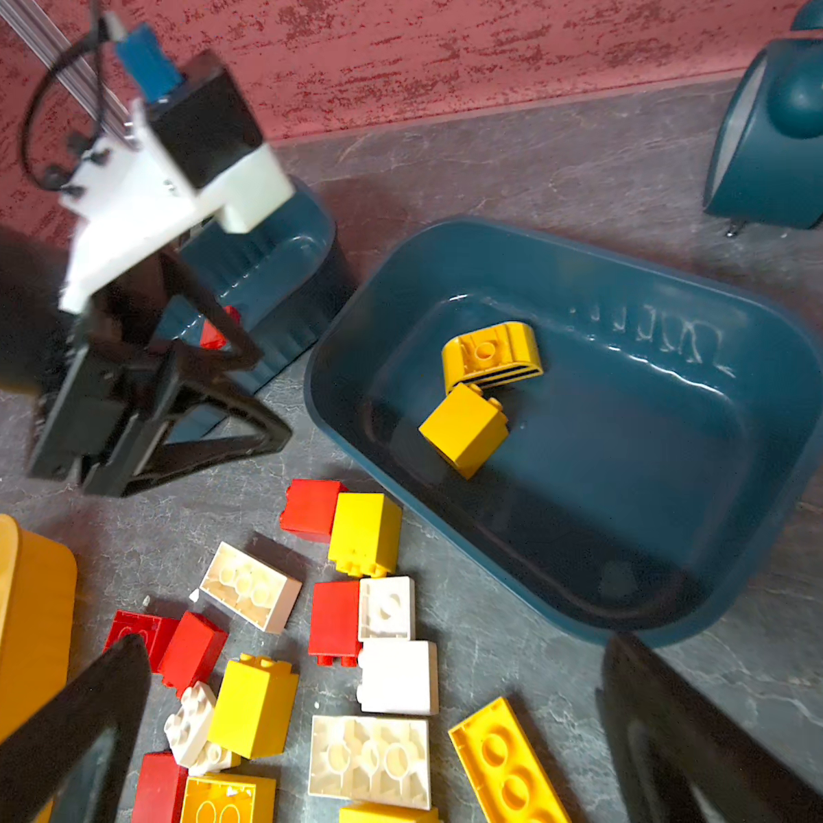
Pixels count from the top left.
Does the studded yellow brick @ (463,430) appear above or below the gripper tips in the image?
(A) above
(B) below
A
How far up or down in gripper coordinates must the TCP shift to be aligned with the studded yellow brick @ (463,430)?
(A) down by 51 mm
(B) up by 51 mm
A
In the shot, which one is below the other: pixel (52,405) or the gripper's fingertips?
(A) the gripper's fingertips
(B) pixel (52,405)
A
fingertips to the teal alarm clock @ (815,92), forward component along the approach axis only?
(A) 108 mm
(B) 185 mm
B
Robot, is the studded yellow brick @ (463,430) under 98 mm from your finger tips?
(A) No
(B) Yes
A
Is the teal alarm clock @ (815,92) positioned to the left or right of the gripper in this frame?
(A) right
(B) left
A
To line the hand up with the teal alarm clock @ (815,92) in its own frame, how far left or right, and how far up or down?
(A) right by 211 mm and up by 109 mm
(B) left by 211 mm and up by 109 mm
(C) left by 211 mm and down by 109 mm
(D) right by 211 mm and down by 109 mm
A
